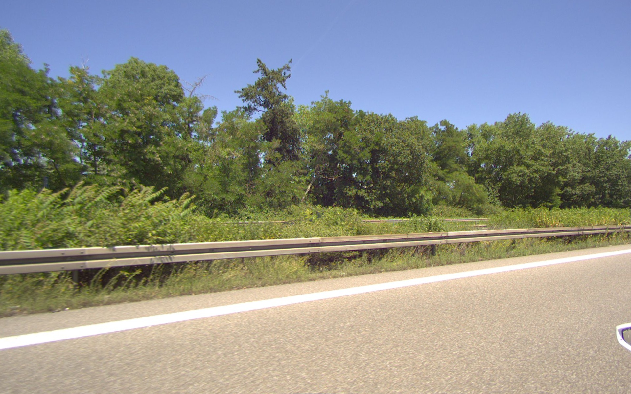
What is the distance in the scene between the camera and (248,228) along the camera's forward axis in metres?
6.74

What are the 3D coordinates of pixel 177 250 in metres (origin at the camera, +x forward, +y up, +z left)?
(5.38, -0.81, 2.34)

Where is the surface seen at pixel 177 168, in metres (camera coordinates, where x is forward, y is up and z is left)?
(32.17, 2.93, 13.93)

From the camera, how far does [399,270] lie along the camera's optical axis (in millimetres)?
6830

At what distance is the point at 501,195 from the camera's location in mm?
55483

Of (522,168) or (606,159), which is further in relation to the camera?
(606,159)

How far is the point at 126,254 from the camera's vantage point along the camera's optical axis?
198 inches

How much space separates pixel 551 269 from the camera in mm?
7416

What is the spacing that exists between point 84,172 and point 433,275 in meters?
31.6

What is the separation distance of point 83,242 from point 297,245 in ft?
11.7

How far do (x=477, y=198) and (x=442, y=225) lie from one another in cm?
4702

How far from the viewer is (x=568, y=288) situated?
5721 millimetres

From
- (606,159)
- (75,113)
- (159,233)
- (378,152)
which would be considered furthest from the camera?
(606,159)

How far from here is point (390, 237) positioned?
7902 millimetres

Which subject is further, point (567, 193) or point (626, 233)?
point (567, 193)

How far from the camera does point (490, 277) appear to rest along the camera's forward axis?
251 inches

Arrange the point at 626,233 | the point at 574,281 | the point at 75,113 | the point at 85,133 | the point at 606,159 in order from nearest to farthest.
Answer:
the point at 574,281 < the point at 626,233 < the point at 75,113 < the point at 85,133 < the point at 606,159

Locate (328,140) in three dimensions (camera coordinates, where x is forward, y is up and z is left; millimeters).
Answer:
(45962, 8053, -1491)

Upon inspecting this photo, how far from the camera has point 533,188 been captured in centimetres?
5958

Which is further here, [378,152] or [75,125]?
[378,152]

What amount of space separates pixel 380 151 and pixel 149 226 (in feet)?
139

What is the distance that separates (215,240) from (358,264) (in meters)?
3.02

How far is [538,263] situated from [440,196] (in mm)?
44532
